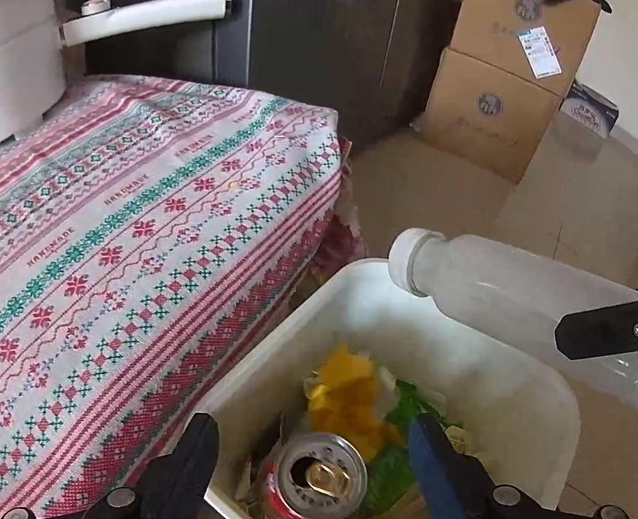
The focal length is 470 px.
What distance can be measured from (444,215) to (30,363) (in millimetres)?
831

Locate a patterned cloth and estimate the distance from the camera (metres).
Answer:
(63, 274), 0.204 metres

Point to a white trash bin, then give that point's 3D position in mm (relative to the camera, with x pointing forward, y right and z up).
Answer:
[523,381], at (274, 168, -93)

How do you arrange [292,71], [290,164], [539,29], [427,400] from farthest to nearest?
1. [539,29]
2. [292,71]
3. [427,400]
4. [290,164]

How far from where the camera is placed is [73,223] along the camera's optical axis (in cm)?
23.7

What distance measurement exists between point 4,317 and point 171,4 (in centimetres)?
39.3

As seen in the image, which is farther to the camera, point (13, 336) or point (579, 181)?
point (579, 181)

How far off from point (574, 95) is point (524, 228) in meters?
1.693

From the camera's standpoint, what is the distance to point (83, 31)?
13.13 inches

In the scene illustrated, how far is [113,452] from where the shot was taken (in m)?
0.145

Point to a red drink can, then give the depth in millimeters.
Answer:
(315,487), 243 millimeters

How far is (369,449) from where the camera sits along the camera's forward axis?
11.90 inches

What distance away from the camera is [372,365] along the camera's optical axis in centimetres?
35.4

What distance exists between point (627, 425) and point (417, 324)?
611 mm

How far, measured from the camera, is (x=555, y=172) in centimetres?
122.3

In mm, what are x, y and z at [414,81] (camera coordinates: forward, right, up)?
(985, 262, 505)

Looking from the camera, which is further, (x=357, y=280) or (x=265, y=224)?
(x=357, y=280)

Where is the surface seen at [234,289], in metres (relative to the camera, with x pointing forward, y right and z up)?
(0.215, -0.048, -0.016)

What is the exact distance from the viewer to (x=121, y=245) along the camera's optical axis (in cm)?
22.4

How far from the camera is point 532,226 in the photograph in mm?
910
